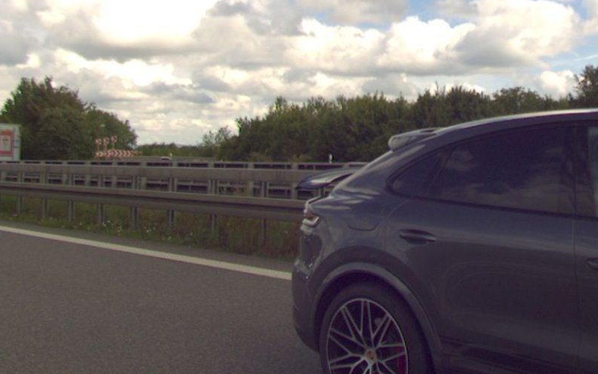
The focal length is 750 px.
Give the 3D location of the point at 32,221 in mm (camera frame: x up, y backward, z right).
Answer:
(-691, -17026, -5624)

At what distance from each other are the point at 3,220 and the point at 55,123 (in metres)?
58.3

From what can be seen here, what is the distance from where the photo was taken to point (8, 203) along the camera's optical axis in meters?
20.2

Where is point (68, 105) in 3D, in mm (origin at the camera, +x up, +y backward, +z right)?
(8377, -81457, -23727)

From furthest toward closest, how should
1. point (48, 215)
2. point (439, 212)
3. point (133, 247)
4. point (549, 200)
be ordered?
point (48, 215) > point (133, 247) > point (439, 212) > point (549, 200)

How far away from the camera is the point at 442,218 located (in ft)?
17.9

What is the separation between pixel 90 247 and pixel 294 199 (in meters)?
8.69

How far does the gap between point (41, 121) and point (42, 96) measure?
475 cm

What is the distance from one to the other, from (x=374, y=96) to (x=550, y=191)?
243 ft

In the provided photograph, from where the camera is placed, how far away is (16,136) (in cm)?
7868

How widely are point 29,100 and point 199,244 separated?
71.6 m

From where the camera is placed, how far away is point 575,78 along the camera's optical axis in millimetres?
53806

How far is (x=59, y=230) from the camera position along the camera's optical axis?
610 inches

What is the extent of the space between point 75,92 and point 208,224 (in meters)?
71.5

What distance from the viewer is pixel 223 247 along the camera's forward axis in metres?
12.2

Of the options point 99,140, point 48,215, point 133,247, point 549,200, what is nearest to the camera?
point 549,200

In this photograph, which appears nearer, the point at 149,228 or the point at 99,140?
the point at 149,228

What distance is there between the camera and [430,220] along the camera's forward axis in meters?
5.61

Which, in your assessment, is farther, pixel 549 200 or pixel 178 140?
pixel 178 140

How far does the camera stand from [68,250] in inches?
477

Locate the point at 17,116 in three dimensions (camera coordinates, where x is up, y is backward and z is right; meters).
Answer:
(7.39, -82.85, -29.19)

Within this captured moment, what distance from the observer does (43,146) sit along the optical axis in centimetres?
7990

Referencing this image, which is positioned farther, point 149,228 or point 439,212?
point 149,228
